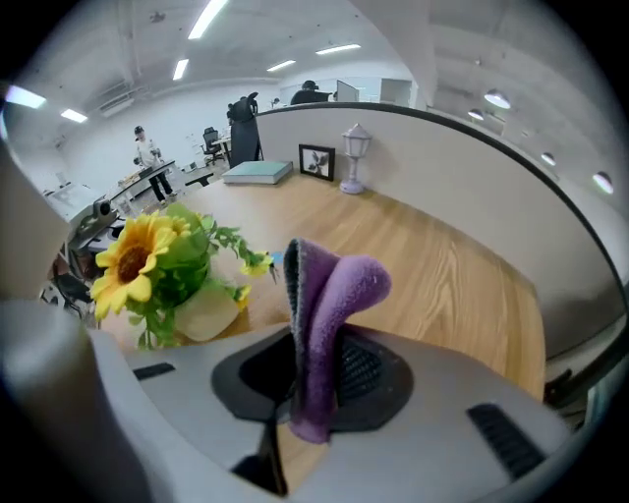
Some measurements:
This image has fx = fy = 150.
<question>Estimate how far from the lens the white lantern ornament at pixel 353,157 is. [cm]</question>
<answer>about 36.3 cm</answer>
<question>Find the distance between the spot at pixel 265,282 and the camera. [cm]</question>
<answer>about 22.5 cm</answer>
<question>Tell me: the spot at pixel 267,324 or the spot at pixel 267,216, which is nearer the camera?</question>
<answer>the spot at pixel 267,324</answer>
<question>Let me check the distance from the white lantern ornament at pixel 353,157 to the spot at pixel 377,243. [cm]</question>
<answer>about 25.3 cm</answer>
<question>How far back from the lens is the spot at pixel 300,195? [cm]</question>
<answer>about 41.9 cm</answer>
<question>Would you say the spot at pixel 377,243 or the spot at pixel 351,160 is farther from the camera?</question>
<answer>the spot at pixel 351,160</answer>
